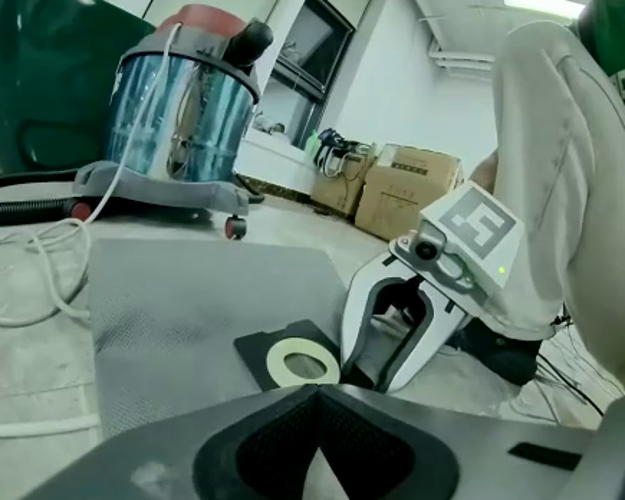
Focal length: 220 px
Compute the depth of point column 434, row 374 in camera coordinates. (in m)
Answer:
Roughly 0.219 metres from the viewpoint.
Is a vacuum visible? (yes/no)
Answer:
Yes.
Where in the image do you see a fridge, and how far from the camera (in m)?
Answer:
This photo doesn't show any fridge.
